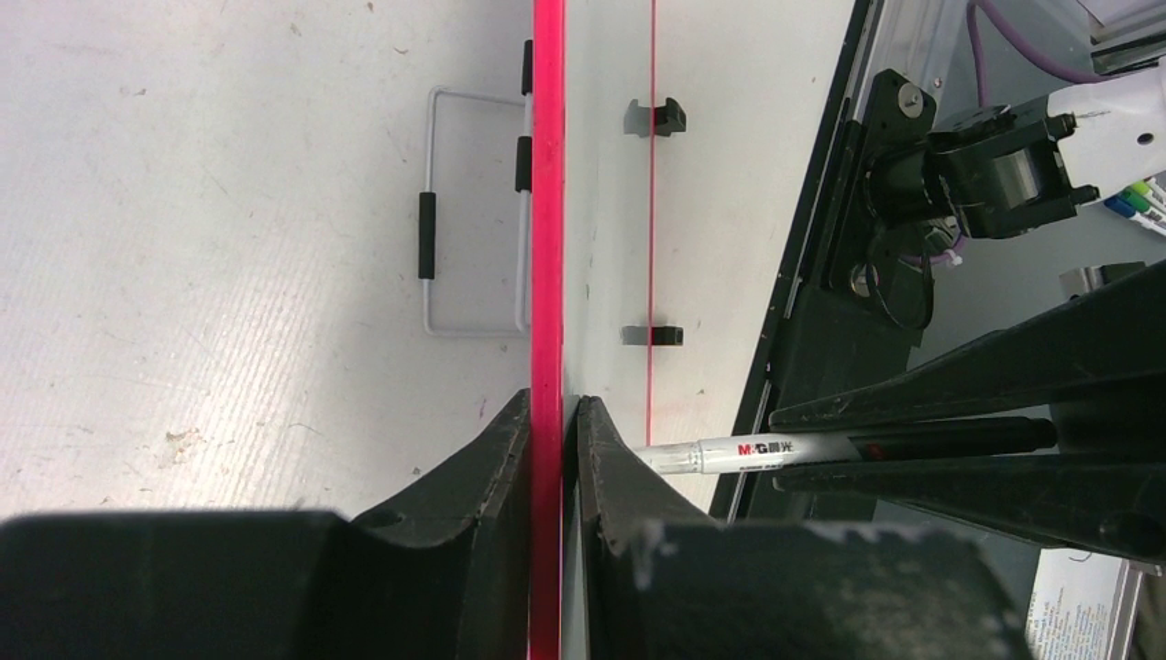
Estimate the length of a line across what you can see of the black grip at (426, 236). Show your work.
Actual span ≈ 5.3 cm
Edges: (426, 191), (426, 278)
Span in pixels = 278 - 191 = 87 px
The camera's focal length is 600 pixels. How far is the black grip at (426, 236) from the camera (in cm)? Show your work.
Depth = focal length × actual span / span in pixels = 600 × 5.3 / 87 = 36.6 cm
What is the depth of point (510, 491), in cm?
9.0
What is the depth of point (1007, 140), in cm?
36.9
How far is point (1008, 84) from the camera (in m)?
0.567
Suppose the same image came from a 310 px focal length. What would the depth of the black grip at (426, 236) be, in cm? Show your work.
Depth = focal length × actual span / span in pixels = 310 × 5.3 / 87 = 18.9 cm
